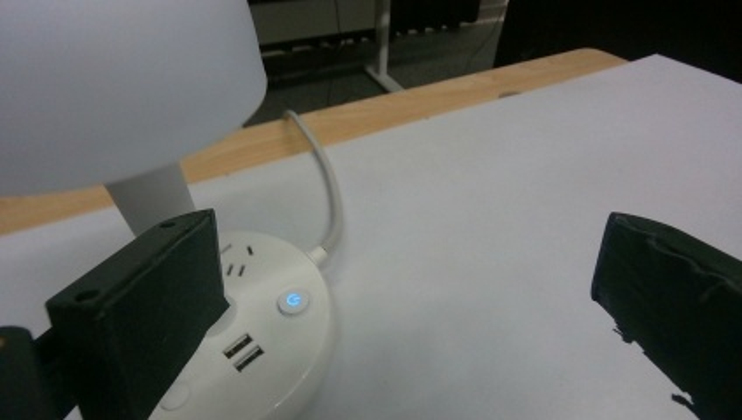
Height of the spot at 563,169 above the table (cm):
0
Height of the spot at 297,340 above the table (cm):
3
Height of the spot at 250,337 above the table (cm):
3
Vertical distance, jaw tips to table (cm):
11
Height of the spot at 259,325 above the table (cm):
3
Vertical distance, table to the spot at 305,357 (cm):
3
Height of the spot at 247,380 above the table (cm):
3
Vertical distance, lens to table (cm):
20
